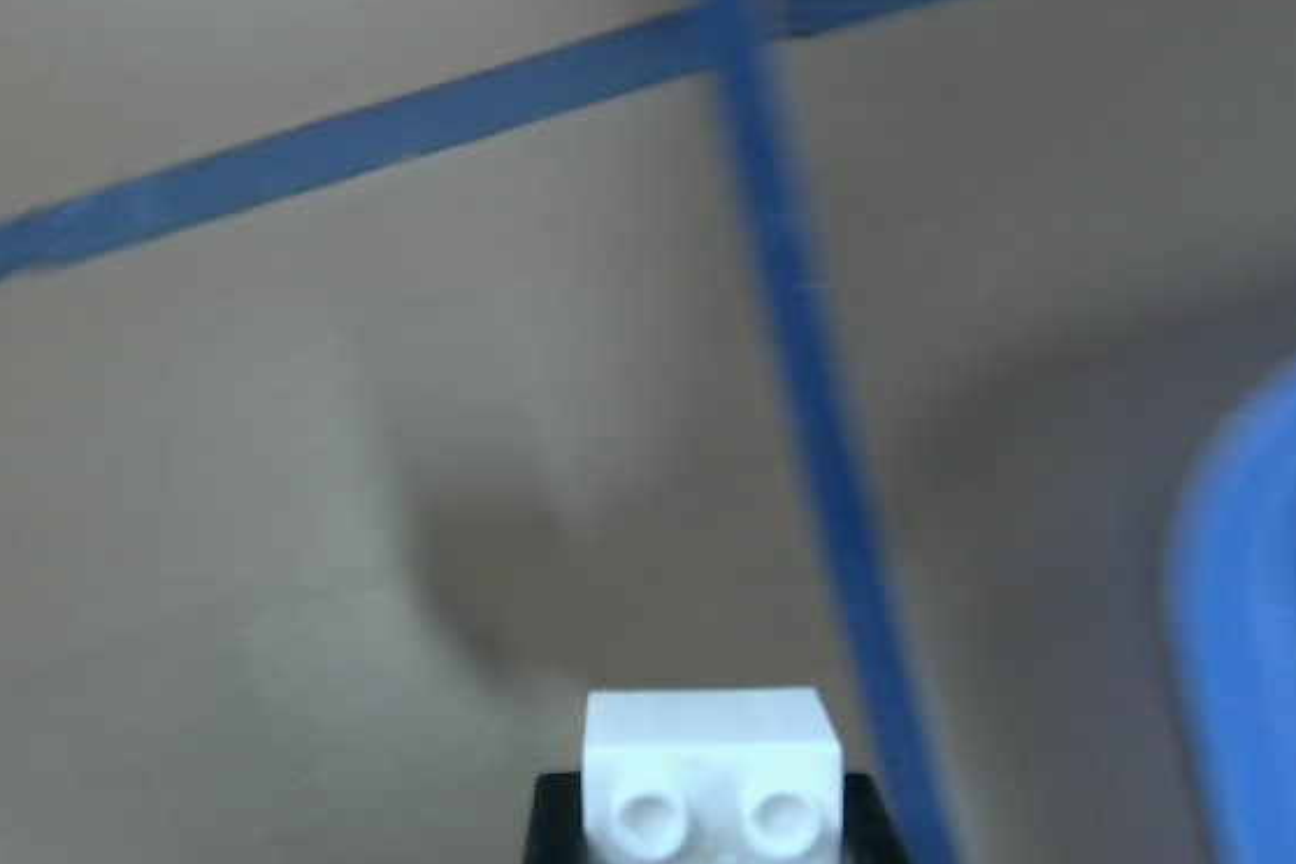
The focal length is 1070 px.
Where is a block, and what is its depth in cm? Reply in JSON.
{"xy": [714, 783], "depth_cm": 13.3}
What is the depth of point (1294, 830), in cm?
20.0
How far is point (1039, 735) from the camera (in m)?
0.202
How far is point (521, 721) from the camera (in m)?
0.203
